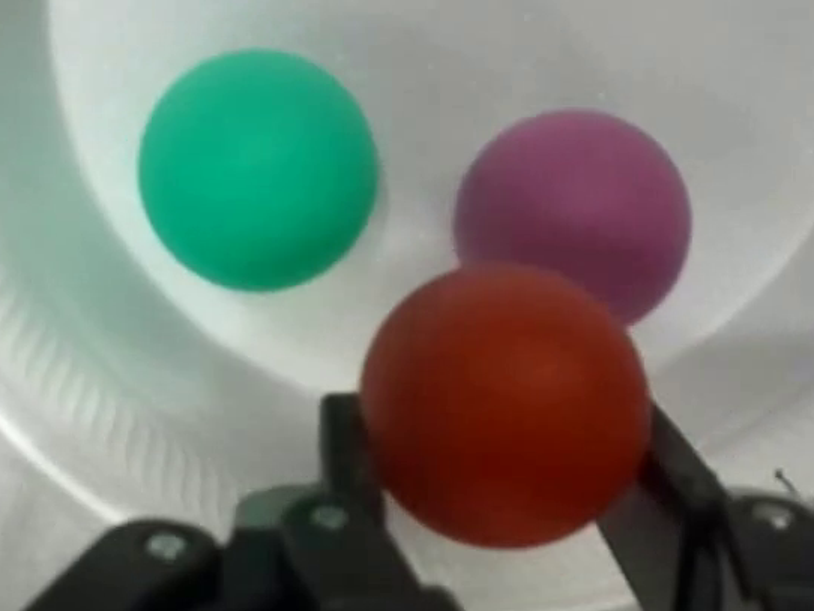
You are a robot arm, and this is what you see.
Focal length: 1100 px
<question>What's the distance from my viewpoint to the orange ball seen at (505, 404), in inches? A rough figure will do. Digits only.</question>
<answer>5</answer>
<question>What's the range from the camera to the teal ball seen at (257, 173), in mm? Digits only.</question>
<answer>172</answer>
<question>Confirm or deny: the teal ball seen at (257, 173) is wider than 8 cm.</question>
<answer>no</answer>
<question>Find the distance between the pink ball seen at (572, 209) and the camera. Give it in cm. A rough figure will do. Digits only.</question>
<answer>17</answer>
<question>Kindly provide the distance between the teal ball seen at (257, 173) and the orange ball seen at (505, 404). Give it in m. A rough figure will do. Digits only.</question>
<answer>0.06</answer>
